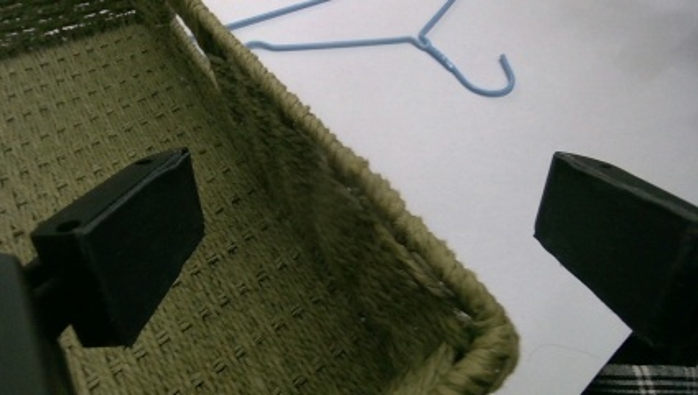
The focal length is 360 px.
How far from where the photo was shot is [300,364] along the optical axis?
173 millimetres

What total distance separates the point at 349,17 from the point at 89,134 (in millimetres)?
249

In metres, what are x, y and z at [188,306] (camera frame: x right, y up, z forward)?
(-0.083, -0.057, 0.185)

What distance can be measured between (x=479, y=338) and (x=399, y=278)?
0.03 meters

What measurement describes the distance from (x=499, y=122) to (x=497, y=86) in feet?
0.15

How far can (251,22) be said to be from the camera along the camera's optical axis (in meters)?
0.34

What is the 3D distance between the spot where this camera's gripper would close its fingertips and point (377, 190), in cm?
2.1

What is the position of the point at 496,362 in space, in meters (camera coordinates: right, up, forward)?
(0.029, -0.033, 0.071)

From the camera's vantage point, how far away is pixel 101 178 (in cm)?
22.4

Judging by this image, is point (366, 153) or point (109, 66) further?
point (109, 66)

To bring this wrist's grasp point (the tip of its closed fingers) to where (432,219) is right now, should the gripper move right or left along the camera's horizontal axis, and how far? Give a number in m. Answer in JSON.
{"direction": "right", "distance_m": 0.048}

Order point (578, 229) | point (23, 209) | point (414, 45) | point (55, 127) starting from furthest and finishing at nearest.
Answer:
point (414, 45), point (55, 127), point (23, 209), point (578, 229)

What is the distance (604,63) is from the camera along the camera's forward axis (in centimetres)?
34.0

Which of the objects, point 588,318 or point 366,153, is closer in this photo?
point 588,318

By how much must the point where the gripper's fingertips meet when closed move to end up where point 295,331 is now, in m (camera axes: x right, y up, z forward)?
(-0.032, -0.073, 0.074)

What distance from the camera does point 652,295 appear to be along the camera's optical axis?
0.07 metres

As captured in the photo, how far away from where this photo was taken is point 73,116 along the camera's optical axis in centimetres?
25.2

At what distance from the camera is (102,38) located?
30.3cm

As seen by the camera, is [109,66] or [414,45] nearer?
[109,66]

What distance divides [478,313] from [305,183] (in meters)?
0.08

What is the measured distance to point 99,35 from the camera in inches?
12.01

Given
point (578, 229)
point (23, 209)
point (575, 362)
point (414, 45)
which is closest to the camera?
point (578, 229)

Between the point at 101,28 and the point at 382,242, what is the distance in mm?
351

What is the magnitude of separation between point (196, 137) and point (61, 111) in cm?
10.2

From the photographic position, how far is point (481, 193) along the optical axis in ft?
0.80

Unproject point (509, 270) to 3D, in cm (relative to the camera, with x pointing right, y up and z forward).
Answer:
(9.6, -4.4, 21.3)

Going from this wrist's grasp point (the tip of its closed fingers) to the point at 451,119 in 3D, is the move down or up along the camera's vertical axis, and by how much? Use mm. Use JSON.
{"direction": "up", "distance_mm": 57}
